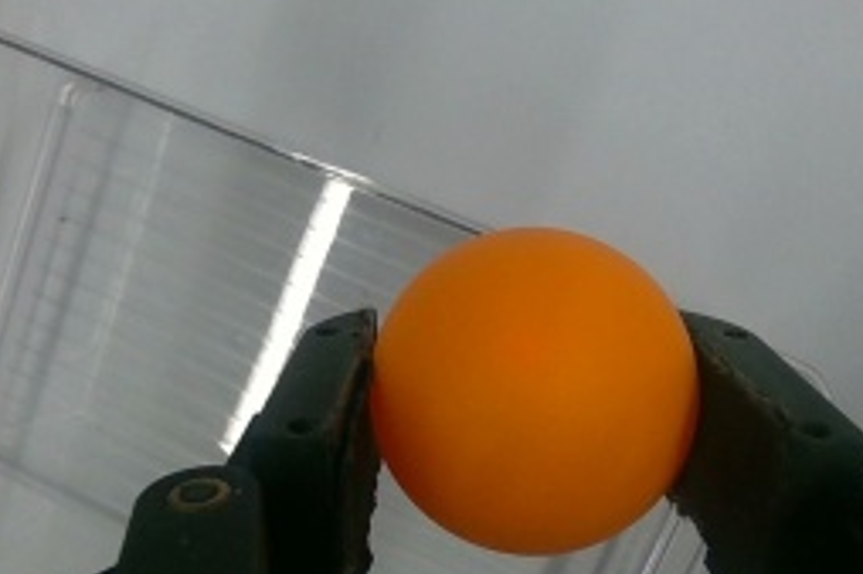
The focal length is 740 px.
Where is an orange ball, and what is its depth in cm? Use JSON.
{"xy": [535, 371], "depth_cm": 7.3}
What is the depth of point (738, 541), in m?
0.070
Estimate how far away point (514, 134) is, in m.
0.239
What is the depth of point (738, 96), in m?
0.225
